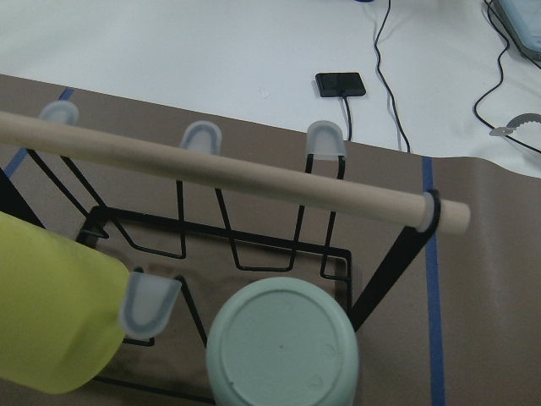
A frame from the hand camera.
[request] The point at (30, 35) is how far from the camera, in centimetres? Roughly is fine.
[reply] Looks like 66 centimetres.
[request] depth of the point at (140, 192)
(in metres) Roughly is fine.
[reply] Maybe 0.37 metres.
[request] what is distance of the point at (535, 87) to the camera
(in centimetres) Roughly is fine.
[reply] Close to 68 centimetres.
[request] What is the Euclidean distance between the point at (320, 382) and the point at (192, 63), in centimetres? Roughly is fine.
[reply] approx 61 centimetres
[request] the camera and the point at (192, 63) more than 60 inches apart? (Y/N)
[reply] N.
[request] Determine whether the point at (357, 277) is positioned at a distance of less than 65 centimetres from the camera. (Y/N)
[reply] Y.
